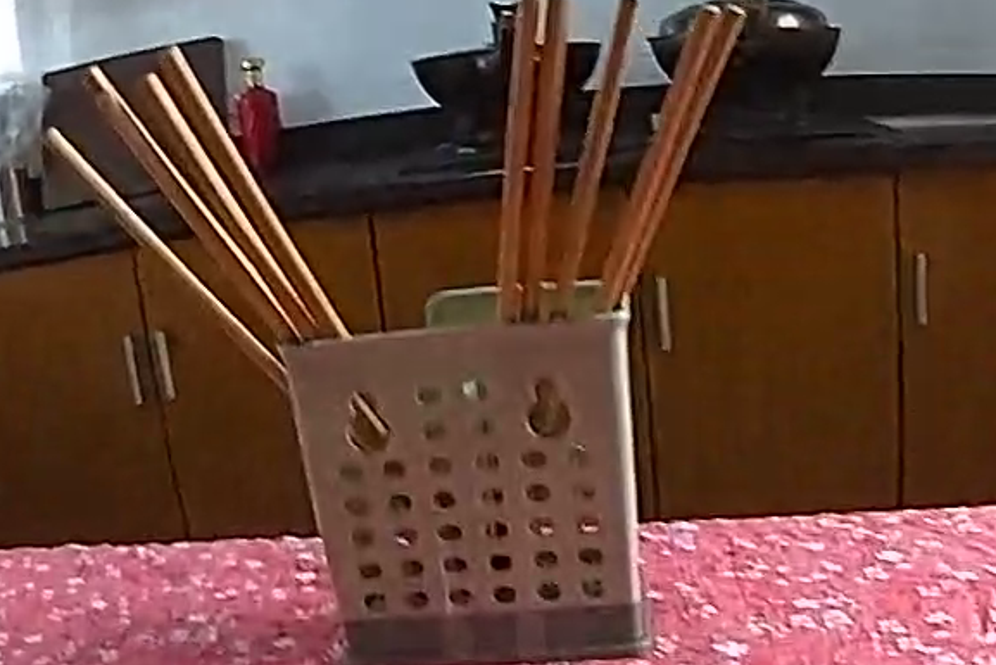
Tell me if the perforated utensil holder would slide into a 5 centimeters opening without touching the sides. no
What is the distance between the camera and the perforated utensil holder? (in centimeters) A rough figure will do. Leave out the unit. 41
